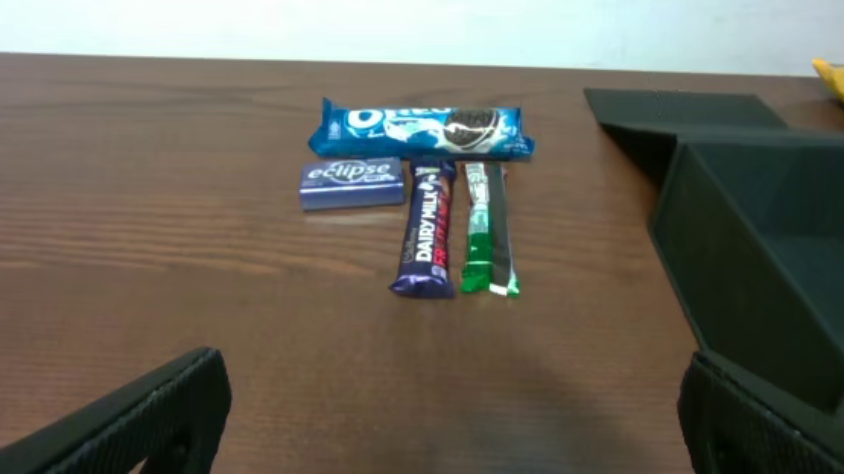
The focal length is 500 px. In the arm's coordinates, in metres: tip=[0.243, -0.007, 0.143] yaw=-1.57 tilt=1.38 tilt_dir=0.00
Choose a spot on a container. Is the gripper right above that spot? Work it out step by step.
Container: at (812, 231)
Spot straight below the gripper: below the image
Gap right in the image ≈ 0.272 m
Gap up in the image ≈ 0.220 m
Image right, in the arm's axes = (cos(yaw), sin(yaw)) = (cos(-1.57), sin(-1.57)) = (0.001, -1.000)
Image up, in the arm's axes = (-sin(yaw), cos(yaw)) = (1.000, 0.001)
Move = gap right × image right + gap up × image up = 0.272 × (0.001, -1.000) + 0.220 × (1.000, 0.001) = (0.220, -0.272) m
New position = tip + move = (0.243, -0.007) + (0.220, -0.272) = (0.463, -0.279) m
Length of the move = √(0.220² + (-0.272)²) = 0.350 m
Lined up (within 0.02 m)? 0.350 ≥ 0.02, so no
